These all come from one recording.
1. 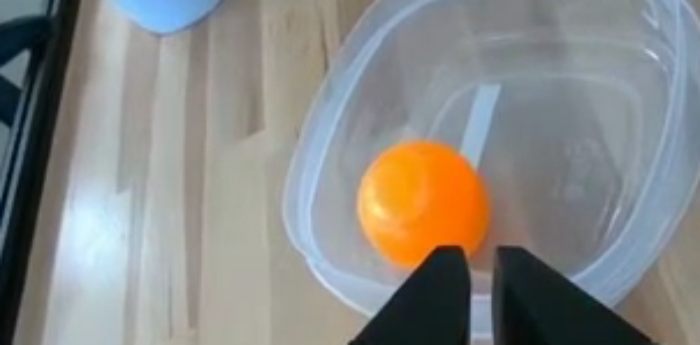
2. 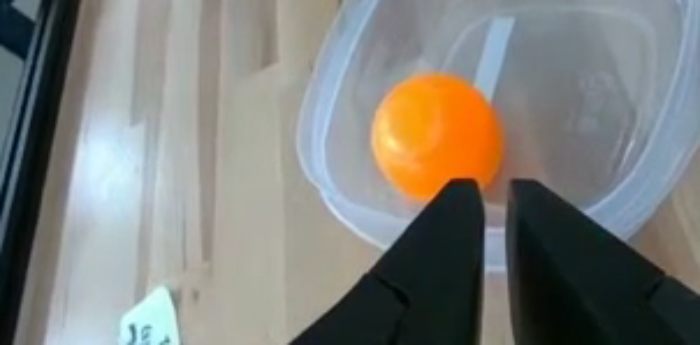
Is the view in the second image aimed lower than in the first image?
Yes
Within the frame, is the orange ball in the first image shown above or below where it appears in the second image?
Below
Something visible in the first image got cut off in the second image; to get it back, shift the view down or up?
Up
